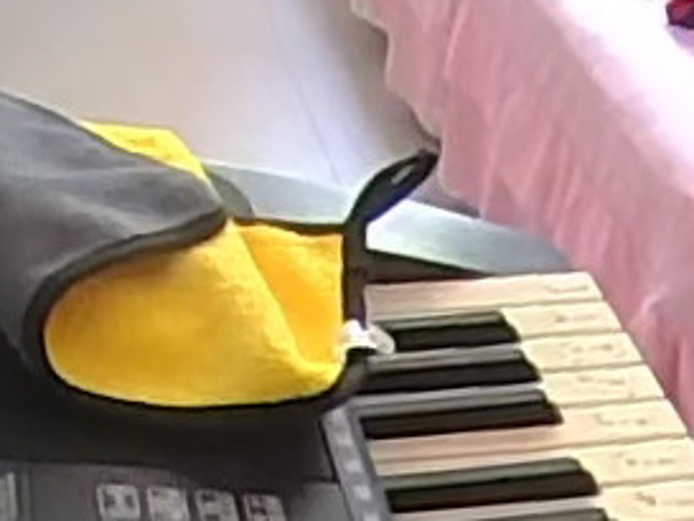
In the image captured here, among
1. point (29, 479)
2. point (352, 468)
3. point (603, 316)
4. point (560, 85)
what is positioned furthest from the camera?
point (560, 85)

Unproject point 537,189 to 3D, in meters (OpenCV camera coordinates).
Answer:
(0.228, -0.085, 1.852)

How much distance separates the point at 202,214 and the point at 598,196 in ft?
3.648

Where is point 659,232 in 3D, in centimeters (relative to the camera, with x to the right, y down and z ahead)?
(31.2, -2.8, 155.3)

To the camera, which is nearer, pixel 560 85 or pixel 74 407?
pixel 74 407

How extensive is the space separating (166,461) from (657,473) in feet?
0.645

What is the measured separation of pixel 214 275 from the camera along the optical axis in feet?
1.760

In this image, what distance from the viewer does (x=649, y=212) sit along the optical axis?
155.7 centimetres

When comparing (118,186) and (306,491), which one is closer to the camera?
(306,491)

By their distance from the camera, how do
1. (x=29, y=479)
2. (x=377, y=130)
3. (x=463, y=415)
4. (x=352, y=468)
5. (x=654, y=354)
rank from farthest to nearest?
(x=377, y=130) → (x=654, y=354) → (x=463, y=415) → (x=352, y=468) → (x=29, y=479)

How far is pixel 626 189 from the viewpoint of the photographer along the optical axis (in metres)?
1.582

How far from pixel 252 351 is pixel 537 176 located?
4.490 feet

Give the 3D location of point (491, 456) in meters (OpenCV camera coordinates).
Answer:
(0.055, 0.074, 0.583)

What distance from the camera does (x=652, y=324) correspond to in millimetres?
1496

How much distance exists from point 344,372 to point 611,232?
3.686 ft

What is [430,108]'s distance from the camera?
2.156 meters

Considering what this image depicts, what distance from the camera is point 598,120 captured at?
1622 millimetres

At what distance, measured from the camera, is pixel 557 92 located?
1.794m

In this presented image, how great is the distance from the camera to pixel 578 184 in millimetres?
1666

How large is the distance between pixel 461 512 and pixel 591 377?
10.4 centimetres

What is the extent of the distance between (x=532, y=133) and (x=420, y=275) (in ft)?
3.888

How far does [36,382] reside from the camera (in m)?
0.499

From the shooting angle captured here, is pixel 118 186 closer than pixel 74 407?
No
